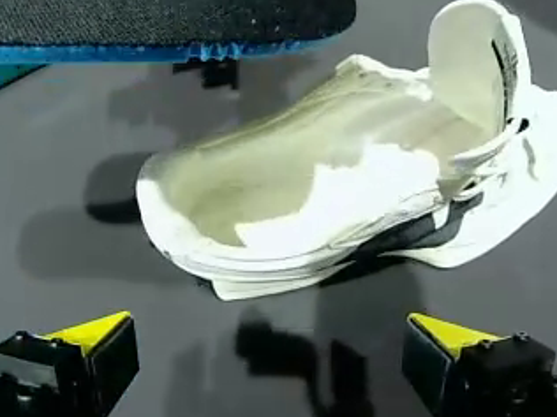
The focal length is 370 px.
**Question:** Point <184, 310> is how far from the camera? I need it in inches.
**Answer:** Maybe 9.9 in.

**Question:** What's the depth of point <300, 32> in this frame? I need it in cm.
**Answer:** It's 9.2 cm away.

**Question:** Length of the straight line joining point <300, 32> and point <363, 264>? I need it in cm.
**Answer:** About 18.4 cm, straight-line.

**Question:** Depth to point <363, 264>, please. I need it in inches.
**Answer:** About 9.7 in from the camera.

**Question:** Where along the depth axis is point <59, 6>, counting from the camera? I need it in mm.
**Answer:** Estimated at 64 mm.

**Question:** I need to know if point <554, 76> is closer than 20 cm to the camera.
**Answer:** no

